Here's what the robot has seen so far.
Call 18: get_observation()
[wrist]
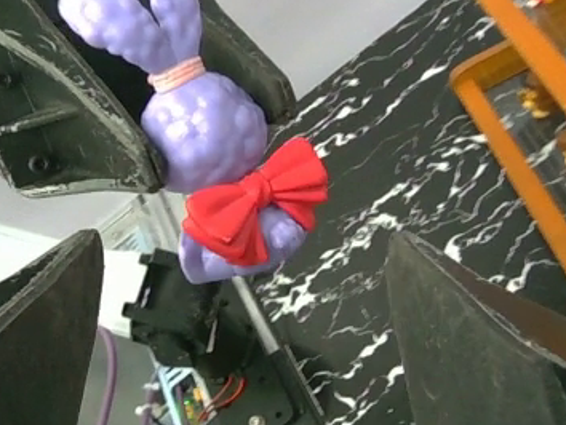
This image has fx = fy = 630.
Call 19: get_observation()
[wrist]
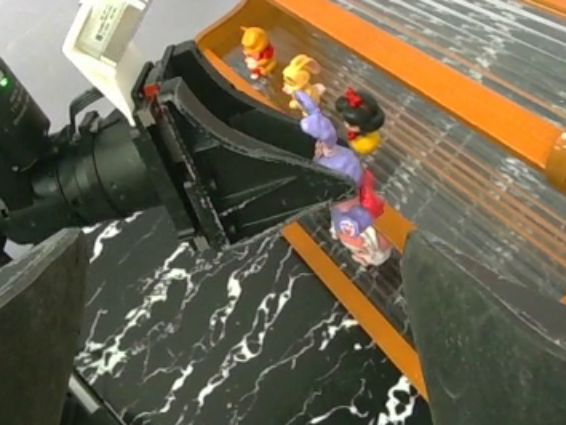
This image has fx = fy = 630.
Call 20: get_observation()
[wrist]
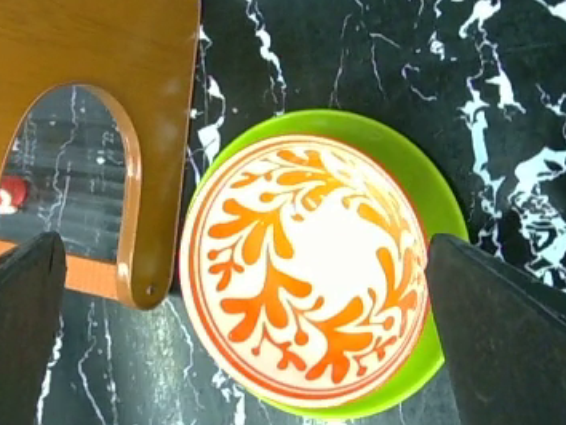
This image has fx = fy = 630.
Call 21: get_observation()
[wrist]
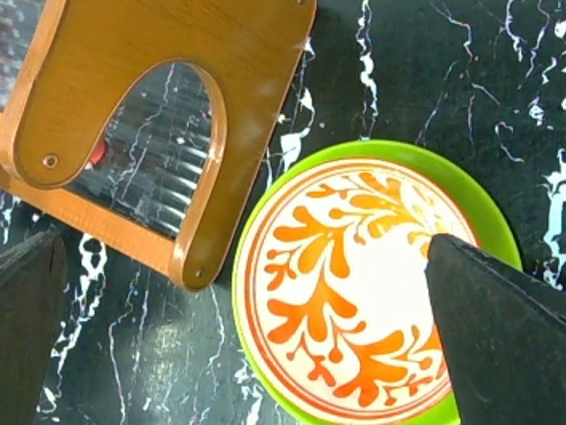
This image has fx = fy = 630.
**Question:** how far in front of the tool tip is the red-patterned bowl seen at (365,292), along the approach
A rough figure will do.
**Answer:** 71 mm.

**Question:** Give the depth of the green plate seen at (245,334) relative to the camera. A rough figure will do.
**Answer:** 297 mm.

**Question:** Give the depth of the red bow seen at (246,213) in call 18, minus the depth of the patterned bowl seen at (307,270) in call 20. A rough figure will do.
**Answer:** -153 mm.

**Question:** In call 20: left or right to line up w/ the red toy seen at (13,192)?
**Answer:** Left.

